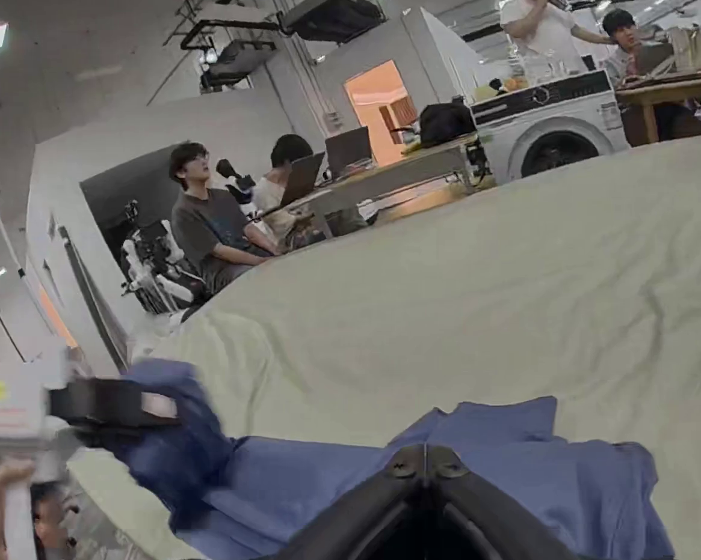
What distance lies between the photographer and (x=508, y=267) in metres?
0.465

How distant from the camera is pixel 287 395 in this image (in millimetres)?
442

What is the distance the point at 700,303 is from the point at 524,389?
0.671 feet

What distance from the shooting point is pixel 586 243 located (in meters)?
0.413

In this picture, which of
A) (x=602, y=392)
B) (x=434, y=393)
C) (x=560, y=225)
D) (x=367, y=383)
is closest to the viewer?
(x=602, y=392)

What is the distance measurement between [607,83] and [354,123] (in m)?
5.915

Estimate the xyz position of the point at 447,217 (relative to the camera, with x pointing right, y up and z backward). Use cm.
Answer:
(26.2, 17.6, -90.5)

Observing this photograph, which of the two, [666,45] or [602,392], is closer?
[602,392]

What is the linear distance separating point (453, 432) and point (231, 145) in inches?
236.64

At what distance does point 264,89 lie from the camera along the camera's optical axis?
597.5 cm

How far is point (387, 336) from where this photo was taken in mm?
455

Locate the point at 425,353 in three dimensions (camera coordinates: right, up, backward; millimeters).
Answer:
(85, -85, -381)

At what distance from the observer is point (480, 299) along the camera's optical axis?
1.398 feet

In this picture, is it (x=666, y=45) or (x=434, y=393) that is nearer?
(x=434, y=393)

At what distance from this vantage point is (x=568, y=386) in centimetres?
23.3

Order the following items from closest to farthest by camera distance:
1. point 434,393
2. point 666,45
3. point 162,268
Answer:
point 434,393 → point 666,45 → point 162,268

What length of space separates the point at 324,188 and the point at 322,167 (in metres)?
0.229

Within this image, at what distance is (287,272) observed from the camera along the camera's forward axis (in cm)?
115.1

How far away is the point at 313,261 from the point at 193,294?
7.726 ft

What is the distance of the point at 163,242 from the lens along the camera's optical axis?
3104 mm

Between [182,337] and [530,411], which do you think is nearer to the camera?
[530,411]

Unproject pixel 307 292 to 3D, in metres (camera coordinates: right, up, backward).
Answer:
(-0.104, -0.029, -0.818)

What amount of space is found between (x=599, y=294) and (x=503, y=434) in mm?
211
